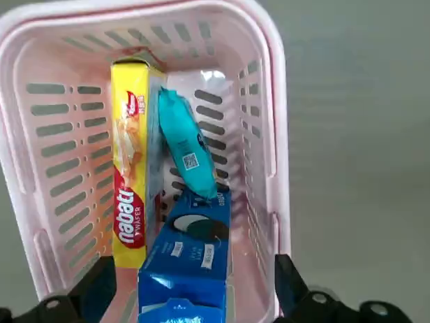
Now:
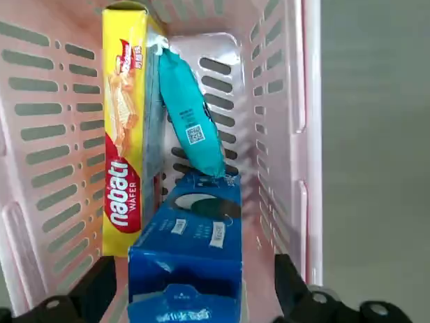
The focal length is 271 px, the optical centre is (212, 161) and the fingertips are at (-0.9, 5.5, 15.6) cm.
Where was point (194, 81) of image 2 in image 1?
[189, 115]
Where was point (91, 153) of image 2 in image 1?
[101, 177]
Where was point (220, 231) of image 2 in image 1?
[210, 253]
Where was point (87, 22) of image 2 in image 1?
[95, 65]
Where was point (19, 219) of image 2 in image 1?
[46, 242]
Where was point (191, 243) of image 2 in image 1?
[186, 264]
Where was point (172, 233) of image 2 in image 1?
[172, 255]
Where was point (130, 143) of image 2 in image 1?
[135, 175]
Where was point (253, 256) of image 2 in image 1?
[241, 263]
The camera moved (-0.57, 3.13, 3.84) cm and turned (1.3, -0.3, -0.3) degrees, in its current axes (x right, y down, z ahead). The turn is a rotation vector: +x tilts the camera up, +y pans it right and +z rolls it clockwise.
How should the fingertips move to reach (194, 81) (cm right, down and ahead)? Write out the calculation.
Match in image 1: (189, 115)
Lens distortion: small
Corrected for the turn = (189, 115) rotated by (-1.3, 0.3, 0.3) degrees = (191, 121)
Shift in y = 121 - 81 = 40 px
Pixels from centre = 121 - 161 = -40 px
Depth = (focal length * move down - pixels from centre * move ahead) / shift = (271 * 3.13 - (-40) * 3.84) / 40 = (848.23 - (-153.6)) / 40 = 1001.83 / 40 = 25.0 cm
Right of the camera = (x - centre x) * depth / focal length = (194 - 212) * 25.0 / 271 = -1.7 cm
Down from the camera = (y - centre y) * depth / focal length = (81 - 161) * 25.0 / 271 = -7.4 cm
From the fingertips = (right, down, depth) - fingertips = (-1.7, -7.4, 25.0) - (-0.9, 5.5, 15.6) = (-0.8, -12.9, 9.4) cm
Would the fingertips close on that exact spot? no
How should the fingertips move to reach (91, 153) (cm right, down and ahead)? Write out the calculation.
Match in image 1: (101, 177)
Lens distortion: small
Corrected for the turn = (101, 177) rotated by (-1.3, 0.3, 0.3) degrees = (102, 183)
Shift in y = 183 - 153 = 30 px
Pixels from centre = 183 - 161 = 22 px
Depth = (focal length * move down - pixels from centre * move ahead) / shift = (271 * 3.13 - 22 * 3.84) / 30 = (848.23 - 84.48) / 30 = 763.75 / 30 = 25.5 cm
Right of the camera = (x - centre x) * depth / focal length = (91 - 212) * 25.5 / 271 = -11.4 cm
Down from the camera = (y - centre y) * depth / focal length = (153 - 161) * 25.5 / 271 = -0.8 cm
From the fingertips = (right, down, depth) - fingertips = (-11.4, -0.8, 25.5) - (-0.9, 5.5, 15.6) = (-10.5, -6.3, 9.9) cm
Would the fingertips close on that exact spot? no
